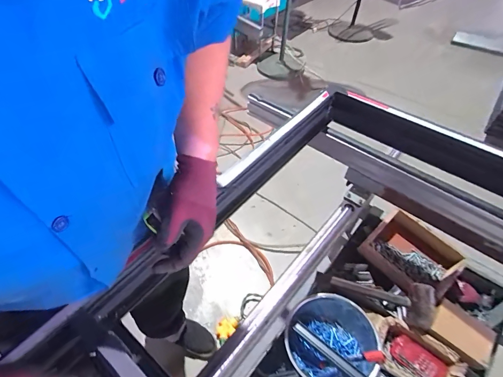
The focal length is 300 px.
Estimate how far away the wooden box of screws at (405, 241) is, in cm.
84.3
